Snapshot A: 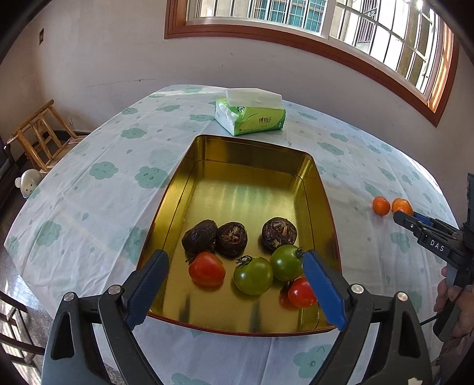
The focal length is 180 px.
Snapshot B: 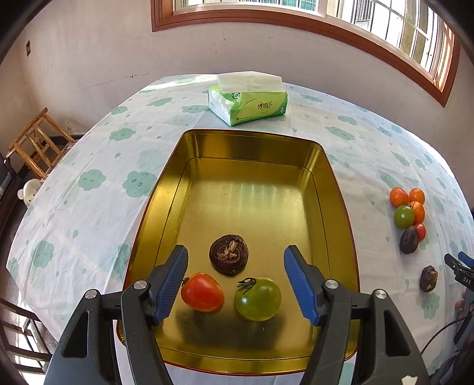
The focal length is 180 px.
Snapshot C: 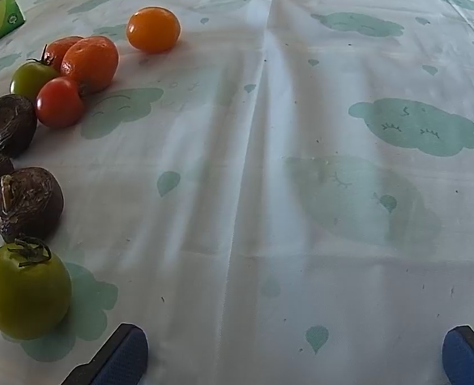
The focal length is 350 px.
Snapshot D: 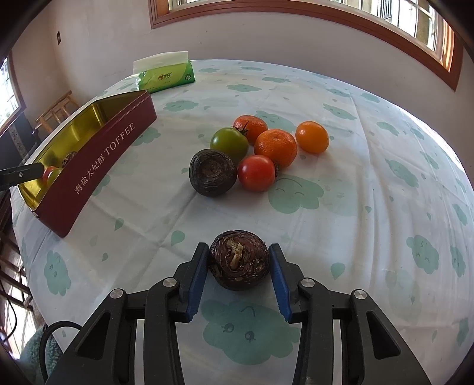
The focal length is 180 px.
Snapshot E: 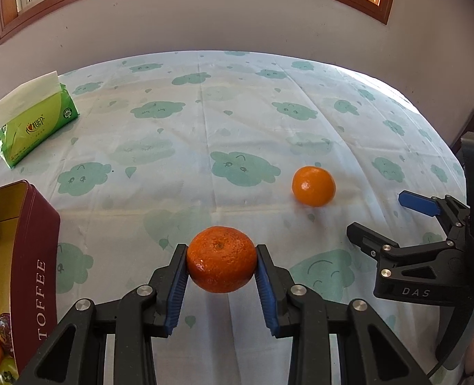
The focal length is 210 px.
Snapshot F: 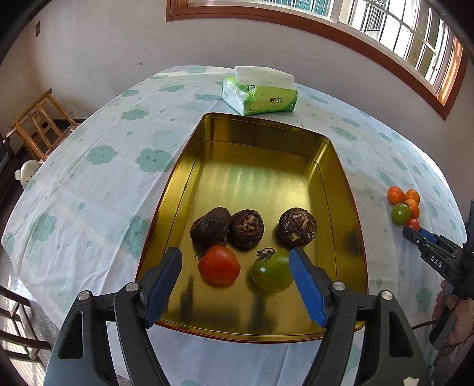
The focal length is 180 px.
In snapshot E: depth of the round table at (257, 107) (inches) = 10.7
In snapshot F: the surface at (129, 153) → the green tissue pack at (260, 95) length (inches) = 9.6
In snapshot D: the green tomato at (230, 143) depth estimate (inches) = 6.2
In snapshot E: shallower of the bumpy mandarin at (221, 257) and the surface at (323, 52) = bumpy mandarin at (221, 257)
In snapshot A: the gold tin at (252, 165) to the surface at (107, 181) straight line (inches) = 9.4
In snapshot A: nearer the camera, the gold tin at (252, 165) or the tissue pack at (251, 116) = gold tin
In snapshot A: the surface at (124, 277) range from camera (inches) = 6.2
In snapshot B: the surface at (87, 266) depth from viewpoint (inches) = 5.9
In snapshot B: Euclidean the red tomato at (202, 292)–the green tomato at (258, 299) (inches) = 1.7
